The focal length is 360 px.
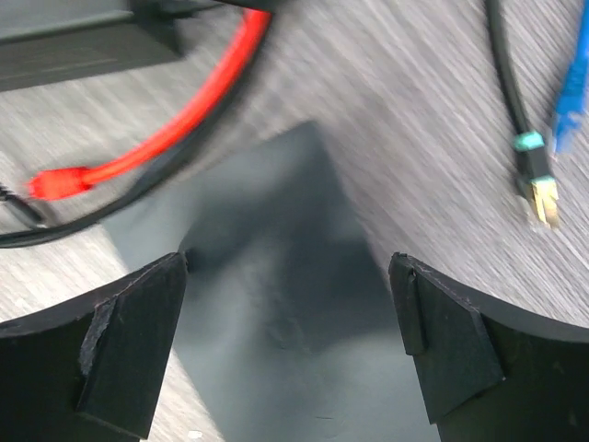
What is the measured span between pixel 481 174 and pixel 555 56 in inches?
2.37

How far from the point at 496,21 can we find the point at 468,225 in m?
0.091

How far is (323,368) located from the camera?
0.599 feet

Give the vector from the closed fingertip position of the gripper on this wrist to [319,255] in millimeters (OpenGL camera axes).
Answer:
(14, 1, -22)

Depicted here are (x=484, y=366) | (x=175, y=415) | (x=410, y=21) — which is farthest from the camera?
(x=175, y=415)

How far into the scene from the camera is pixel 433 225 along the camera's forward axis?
6.85 inches

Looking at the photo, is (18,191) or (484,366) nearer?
(484,366)

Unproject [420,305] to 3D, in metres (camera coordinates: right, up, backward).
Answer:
(0.040, -0.027, -0.116)

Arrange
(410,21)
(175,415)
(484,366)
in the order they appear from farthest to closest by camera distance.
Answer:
(175,415) → (410,21) → (484,366)

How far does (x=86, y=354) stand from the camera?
0.078 metres

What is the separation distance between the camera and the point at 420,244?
0.576ft

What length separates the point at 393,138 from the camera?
16.8cm

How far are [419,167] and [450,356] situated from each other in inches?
3.89

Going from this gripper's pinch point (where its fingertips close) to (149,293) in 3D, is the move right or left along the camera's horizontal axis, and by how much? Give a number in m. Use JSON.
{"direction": "left", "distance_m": 0.043}

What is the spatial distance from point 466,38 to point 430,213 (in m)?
0.080

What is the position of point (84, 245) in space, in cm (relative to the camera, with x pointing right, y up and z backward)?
(-10.5, -1.2, -17.8)

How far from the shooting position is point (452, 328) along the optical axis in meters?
0.092

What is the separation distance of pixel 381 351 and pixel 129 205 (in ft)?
0.467

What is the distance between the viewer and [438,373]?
0.333 ft

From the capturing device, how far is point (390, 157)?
16.9 centimetres

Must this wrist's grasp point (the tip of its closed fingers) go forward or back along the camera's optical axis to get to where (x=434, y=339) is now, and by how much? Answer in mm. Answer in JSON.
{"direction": "back", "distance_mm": 45}

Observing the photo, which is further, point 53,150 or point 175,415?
point 175,415

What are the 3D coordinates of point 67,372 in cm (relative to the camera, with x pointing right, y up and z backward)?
(-4.6, -3.0, -7.1)

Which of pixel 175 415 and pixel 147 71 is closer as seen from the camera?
pixel 147 71

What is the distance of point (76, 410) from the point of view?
7.5cm

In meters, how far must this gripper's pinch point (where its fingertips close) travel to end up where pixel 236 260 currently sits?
0.033

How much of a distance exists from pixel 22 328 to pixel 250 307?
0.111 meters
